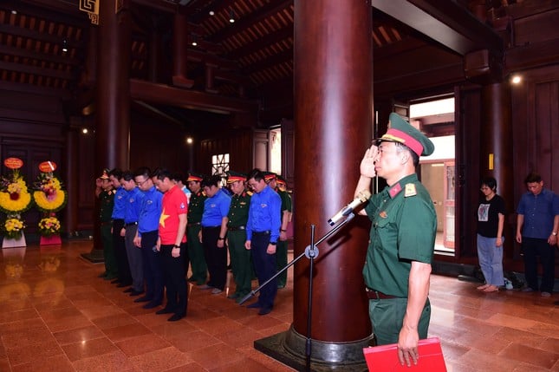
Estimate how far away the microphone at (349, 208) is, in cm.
183.2
